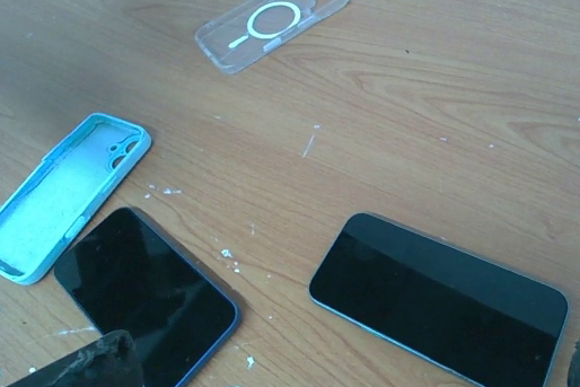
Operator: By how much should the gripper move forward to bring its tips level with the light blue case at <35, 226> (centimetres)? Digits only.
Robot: 22.7
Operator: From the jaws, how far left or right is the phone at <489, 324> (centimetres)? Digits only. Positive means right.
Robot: +7.9
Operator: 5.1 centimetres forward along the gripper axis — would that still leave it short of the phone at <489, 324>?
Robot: yep
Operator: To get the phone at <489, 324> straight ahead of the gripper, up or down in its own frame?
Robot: down
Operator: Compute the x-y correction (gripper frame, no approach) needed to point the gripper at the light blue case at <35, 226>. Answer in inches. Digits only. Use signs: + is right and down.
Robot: [-10.0, +4.3]
